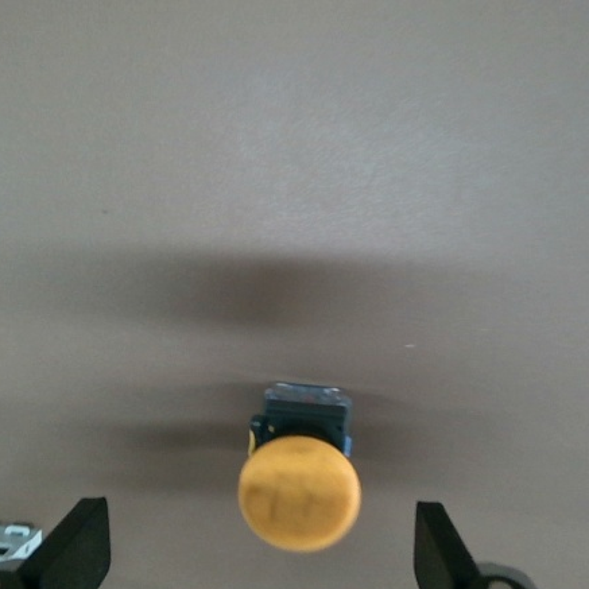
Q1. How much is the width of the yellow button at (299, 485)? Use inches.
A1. 1.5 in.

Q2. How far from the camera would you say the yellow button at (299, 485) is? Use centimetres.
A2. 16.2 cm.

